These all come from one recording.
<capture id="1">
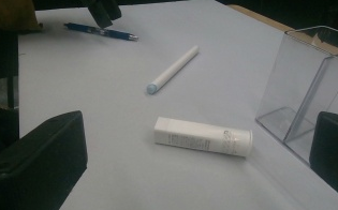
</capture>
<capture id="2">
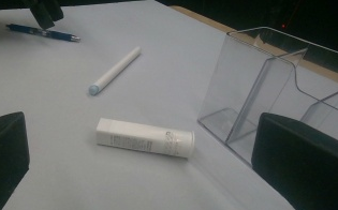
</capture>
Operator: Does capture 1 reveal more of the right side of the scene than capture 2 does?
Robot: no
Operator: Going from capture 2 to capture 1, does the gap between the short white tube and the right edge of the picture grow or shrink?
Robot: shrink
